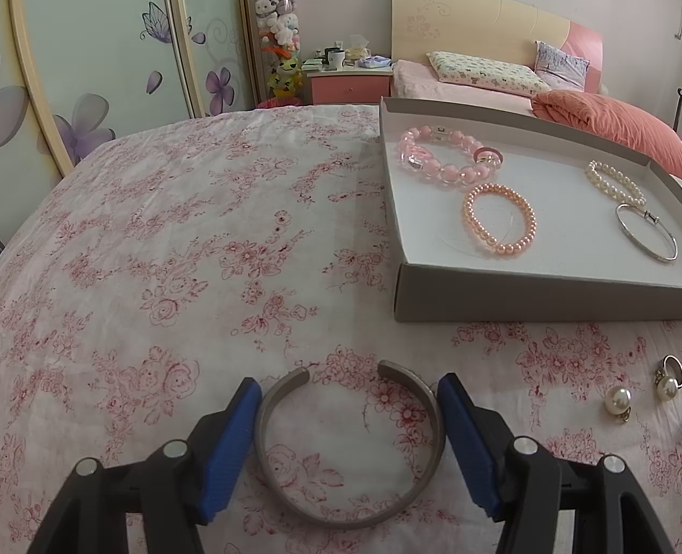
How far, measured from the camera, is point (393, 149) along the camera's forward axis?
0.241m

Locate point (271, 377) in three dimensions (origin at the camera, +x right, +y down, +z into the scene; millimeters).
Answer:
(-28, 40, 126)

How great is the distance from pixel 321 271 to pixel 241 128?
23.0 centimetres

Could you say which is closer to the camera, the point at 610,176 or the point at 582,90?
the point at 610,176

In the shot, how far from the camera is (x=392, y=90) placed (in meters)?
1.563

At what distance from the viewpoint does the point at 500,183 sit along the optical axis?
216 millimetres

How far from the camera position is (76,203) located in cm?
24.7

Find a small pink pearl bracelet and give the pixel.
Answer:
[500,219]

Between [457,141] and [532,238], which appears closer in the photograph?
[532,238]

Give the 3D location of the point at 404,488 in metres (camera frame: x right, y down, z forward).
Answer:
(0.022, 0.072, 0.094)

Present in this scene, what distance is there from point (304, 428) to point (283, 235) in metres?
0.108

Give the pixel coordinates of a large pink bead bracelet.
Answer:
(446, 155)

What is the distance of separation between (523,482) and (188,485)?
3.20 inches

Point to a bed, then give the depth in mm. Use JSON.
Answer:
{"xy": [149, 254], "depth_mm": 181}

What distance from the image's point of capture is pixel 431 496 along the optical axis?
0.300ft

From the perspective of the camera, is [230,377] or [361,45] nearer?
[230,377]

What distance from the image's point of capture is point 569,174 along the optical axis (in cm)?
23.4

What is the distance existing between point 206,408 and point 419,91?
5.052 ft

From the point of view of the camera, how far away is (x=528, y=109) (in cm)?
123.0

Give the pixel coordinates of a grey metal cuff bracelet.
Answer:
[350,449]

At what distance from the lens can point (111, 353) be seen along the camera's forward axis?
0.134 metres
